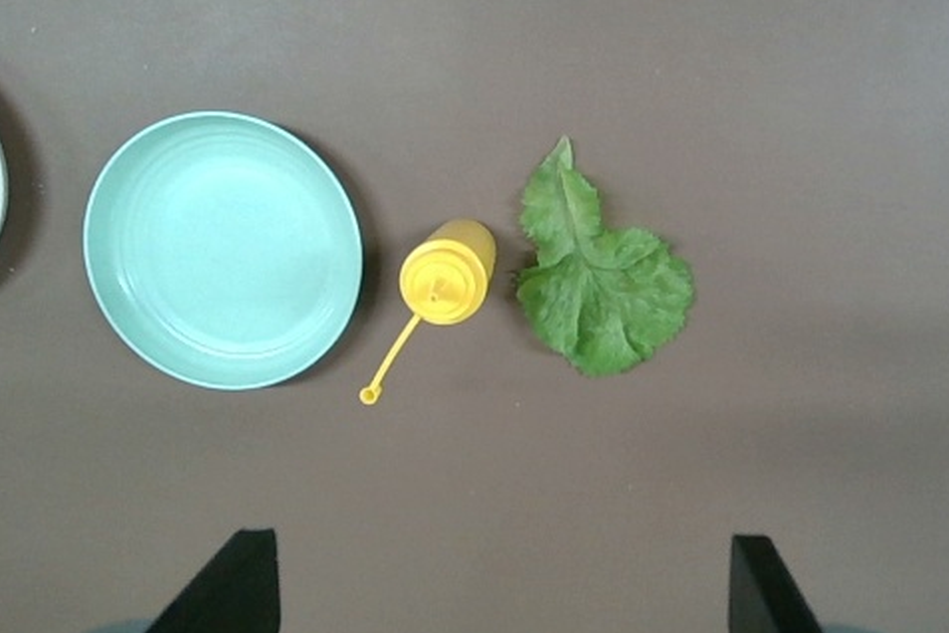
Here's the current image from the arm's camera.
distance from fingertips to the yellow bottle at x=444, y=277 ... 25.7 centimeters
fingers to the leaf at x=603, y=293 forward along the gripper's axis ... 39.1 centimeters
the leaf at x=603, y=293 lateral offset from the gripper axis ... Right: 4.4 centimeters
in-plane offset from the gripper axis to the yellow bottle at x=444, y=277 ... Left: 4.9 centimeters, then up: 2.8 centimeters
